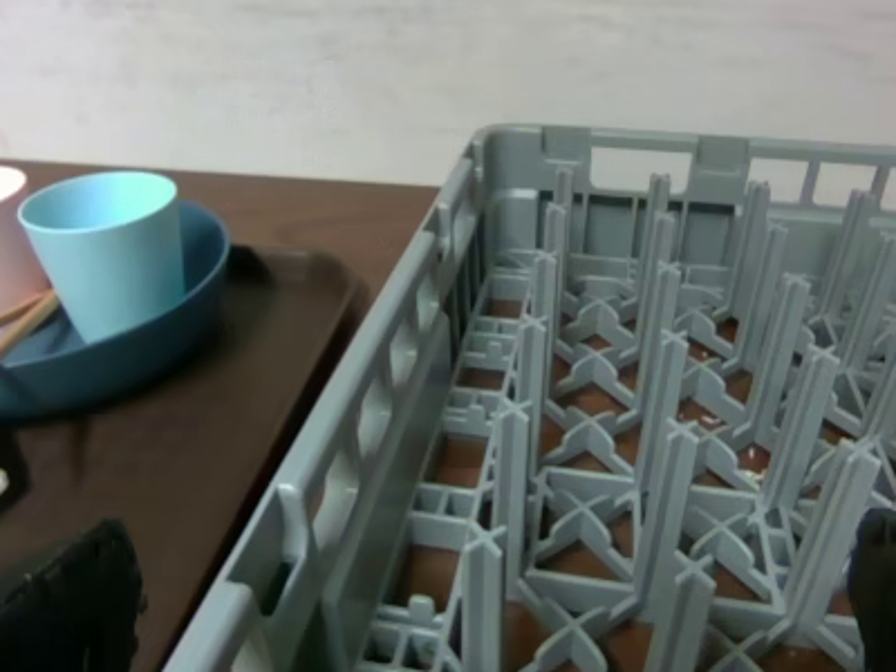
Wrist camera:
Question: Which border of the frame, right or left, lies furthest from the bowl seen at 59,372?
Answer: right

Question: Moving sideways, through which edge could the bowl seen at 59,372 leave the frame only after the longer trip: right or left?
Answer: right

